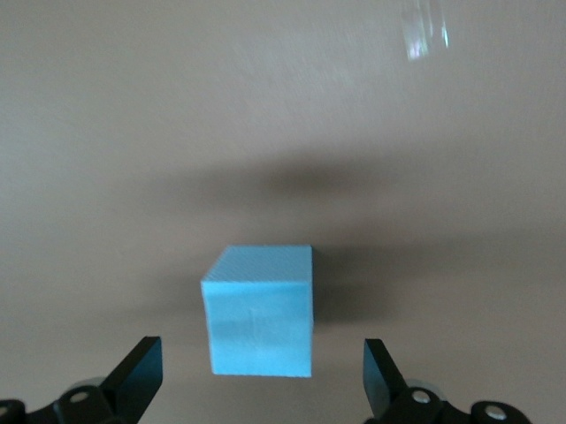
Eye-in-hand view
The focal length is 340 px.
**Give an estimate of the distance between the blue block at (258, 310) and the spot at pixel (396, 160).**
Measured in 3D, the distance from the blue block at (258, 310) to the spot at pixel (396, 160) is 12.5 cm.

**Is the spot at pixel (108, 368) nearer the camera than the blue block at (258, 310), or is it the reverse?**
Of the spot at pixel (108, 368) and the blue block at (258, 310), the camera is closer to the blue block at (258, 310).

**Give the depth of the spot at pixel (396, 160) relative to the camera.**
Seen from the camera, the spot at pixel (396, 160) lies at a depth of 21.6 cm.

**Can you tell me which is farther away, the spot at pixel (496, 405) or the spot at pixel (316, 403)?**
Ranking the spot at pixel (496, 405) and the spot at pixel (316, 403) by depth, the farther comes out as the spot at pixel (316, 403).

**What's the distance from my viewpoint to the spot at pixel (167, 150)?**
From the lens, the spot at pixel (167, 150) is about 22.7 cm away.

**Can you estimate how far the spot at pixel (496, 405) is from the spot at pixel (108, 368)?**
The real-world distance between the spot at pixel (108, 368) and the spot at pixel (496, 405) is approximately 28.9 cm.

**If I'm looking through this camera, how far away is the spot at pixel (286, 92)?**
The spot at pixel (286, 92) appears at a camera distance of 21.0 cm.

